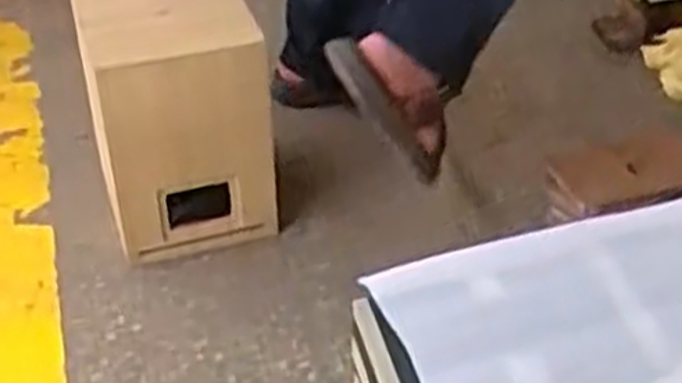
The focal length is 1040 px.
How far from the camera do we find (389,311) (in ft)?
2.701

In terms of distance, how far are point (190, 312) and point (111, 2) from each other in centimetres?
35.3

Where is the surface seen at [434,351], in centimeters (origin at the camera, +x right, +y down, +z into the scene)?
(7.1, 12.2, 79.6)

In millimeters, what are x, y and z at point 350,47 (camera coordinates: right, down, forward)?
(10, -154, 1116)

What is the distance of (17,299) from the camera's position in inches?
48.64

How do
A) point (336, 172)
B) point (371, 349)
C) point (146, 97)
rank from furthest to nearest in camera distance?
point (336, 172)
point (146, 97)
point (371, 349)

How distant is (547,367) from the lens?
787 millimetres

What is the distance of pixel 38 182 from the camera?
53.21 inches

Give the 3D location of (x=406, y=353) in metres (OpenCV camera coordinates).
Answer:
(0.050, 0.124, 0.799)

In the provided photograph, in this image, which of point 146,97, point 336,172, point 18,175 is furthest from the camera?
point 18,175

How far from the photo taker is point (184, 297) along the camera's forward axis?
3.906 ft

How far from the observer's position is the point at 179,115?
3.702 feet

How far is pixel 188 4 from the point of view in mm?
1111

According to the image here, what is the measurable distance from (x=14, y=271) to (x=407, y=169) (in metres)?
0.479

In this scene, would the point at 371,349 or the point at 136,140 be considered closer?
the point at 371,349

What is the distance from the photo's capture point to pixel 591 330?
0.816 meters

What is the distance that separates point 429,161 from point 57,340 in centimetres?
46.9

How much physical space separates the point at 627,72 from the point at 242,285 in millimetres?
707

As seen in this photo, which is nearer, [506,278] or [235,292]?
[506,278]

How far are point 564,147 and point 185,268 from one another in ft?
1.721

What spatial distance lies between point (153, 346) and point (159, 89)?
286 mm

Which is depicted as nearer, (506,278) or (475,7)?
(506,278)

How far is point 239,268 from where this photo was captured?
1253 mm
